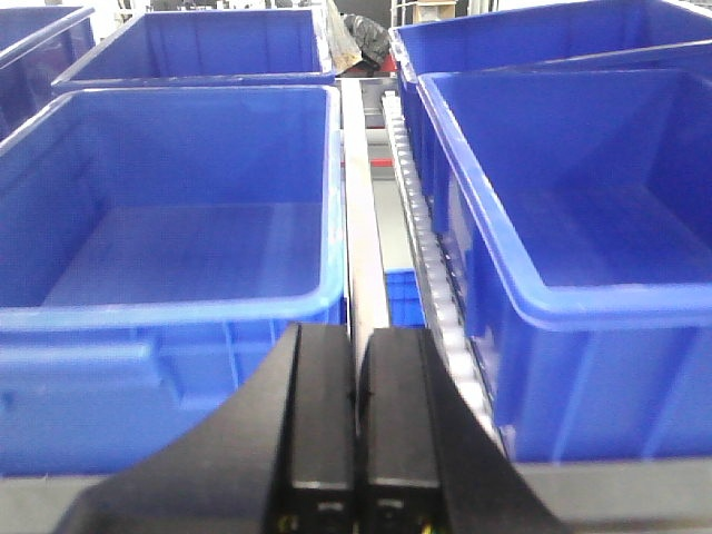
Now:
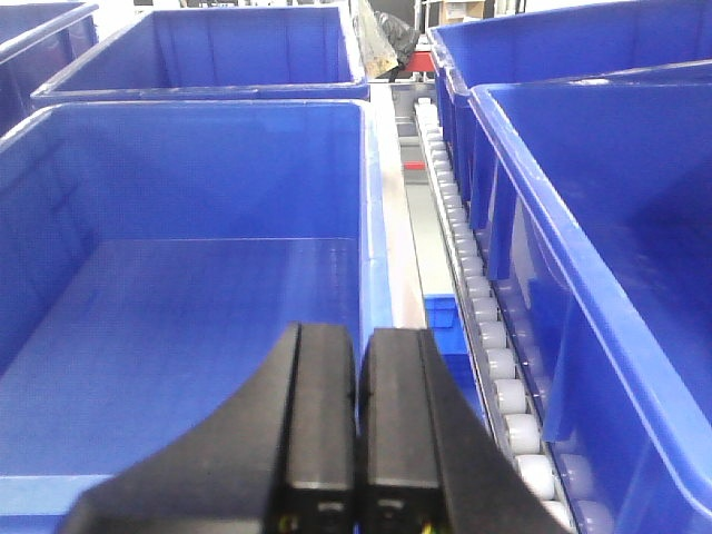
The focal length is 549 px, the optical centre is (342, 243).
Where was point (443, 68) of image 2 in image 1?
[399, 61]
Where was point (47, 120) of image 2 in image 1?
[68, 103]
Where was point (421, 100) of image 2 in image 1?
[387, 93]
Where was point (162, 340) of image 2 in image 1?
[168, 281]
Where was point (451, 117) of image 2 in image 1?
[405, 102]
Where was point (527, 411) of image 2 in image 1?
[458, 326]
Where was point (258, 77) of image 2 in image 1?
[241, 71]
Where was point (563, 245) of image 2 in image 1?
[468, 183]
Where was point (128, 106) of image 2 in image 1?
[134, 91]
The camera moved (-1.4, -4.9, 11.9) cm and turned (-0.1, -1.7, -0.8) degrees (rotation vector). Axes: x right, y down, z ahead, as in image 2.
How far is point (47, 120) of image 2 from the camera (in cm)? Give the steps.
Same point in image 1: (68, 103)
Lens distortion: small
With the camera's turn undone = (68, 103) rotated by (0.1, 1.7, 0.8) degrees = (90, 100)
Parallax in x = 90 − 47 = 43 px
Pixels from centre = 90 − 342 = -252 px
Depth = (focal length × move right − pixels from centre × move ahead) / parallax = (549 × (-1.4) − (-252) × 11.9) / 43 = (-768.6 − (-2998.8)) / 43 = 2230.2 / 43 = 51.9 cm
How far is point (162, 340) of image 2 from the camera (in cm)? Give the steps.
Same point in image 1: (168, 281)
Lens distortion: small
With the camera's turn undone = (168, 281) rotated by (0.1, 1.7, 0.8) degrees = (185, 277)
Parallax in y = 277 − 340 = -63 px
Pixels from centre = 277 − 243 = 34 px
Depth = (focal length × move down − pixels from centre × move ahead) / parallax = (549 × (-4.9) − 34 × 11.9) / (-63) = (-2690.1 − 404.6) / (-63) = -3094.7 / (-63) = 49.1 cm
